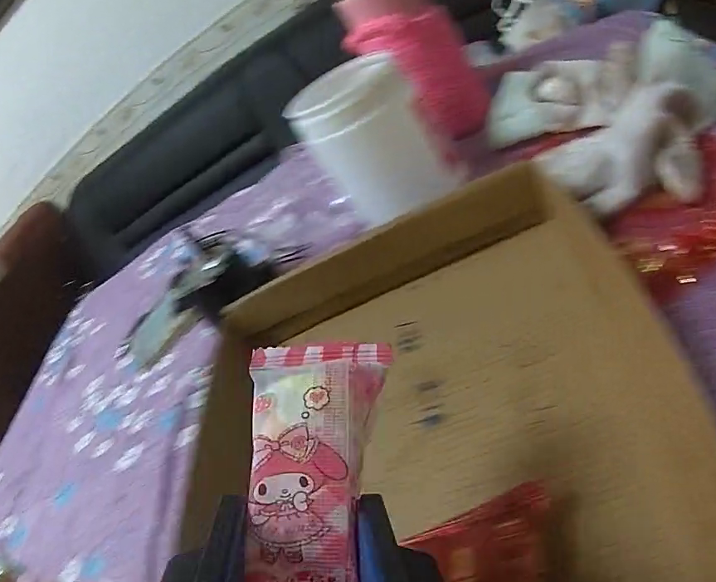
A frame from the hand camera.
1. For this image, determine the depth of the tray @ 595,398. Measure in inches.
7.1
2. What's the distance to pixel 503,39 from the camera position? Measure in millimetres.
1120
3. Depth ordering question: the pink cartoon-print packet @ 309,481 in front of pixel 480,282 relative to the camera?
yes
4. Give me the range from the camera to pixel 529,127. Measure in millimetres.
321
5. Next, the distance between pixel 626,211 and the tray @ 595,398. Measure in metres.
0.115
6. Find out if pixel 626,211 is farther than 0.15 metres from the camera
yes
